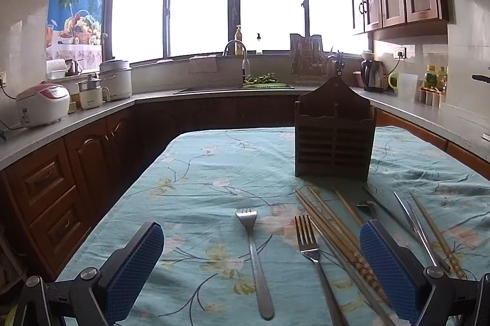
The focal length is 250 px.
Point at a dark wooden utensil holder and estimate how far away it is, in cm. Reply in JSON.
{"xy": [332, 137], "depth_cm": 41.1}
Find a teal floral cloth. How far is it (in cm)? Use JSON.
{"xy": [212, 168], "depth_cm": 49.6}
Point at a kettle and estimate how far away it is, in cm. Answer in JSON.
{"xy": [373, 75], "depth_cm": 152.3}
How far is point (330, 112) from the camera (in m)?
0.428
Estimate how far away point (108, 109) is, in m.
1.106
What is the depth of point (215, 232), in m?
0.296
